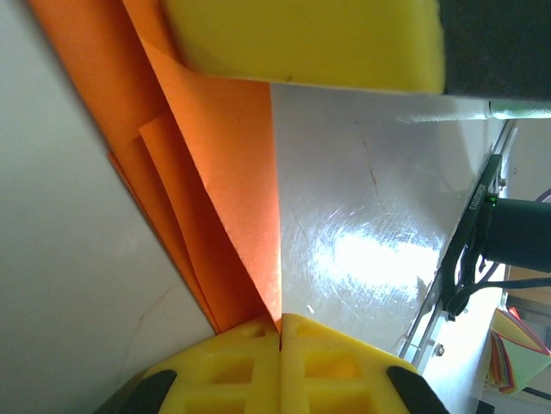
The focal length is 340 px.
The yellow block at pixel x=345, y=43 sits 0.08 m from the gripper's fingertips.
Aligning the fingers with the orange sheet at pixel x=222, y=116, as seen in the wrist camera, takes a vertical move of 0.06 m up.
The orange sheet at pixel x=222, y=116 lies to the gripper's left.
